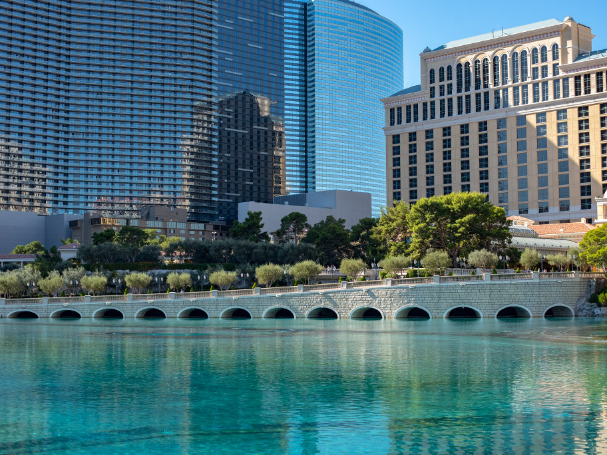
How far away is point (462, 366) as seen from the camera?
1677 inches

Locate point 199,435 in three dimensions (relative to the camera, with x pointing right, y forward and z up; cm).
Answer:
(-385, 2631, -769)

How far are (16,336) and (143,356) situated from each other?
84.9ft

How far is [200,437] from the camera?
2602 cm

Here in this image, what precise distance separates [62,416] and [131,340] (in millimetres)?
33771

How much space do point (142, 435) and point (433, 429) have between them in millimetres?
10775

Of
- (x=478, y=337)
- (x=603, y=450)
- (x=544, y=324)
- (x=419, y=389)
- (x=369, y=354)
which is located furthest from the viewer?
(x=544, y=324)

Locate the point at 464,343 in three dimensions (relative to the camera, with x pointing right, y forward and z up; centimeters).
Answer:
(1257, 5522, -905)

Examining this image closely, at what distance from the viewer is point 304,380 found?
38.4m

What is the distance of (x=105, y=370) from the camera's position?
43.7 metres

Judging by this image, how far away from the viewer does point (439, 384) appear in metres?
36.0

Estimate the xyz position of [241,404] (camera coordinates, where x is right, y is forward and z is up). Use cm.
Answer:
(-276, 3196, -797)

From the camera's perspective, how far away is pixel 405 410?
97.5 feet

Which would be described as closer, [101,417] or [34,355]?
[101,417]

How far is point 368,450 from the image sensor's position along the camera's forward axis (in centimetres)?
2372

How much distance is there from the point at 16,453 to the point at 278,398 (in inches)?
497

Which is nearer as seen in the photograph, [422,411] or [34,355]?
[422,411]

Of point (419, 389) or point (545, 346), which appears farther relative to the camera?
point (545, 346)

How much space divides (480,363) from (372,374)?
812 centimetres

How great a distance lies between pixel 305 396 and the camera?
33.6 metres

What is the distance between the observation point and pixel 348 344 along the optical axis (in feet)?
185

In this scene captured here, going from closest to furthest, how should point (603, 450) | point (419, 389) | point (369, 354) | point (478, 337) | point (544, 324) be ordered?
1. point (603, 450)
2. point (419, 389)
3. point (369, 354)
4. point (478, 337)
5. point (544, 324)

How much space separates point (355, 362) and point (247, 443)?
67.2 ft
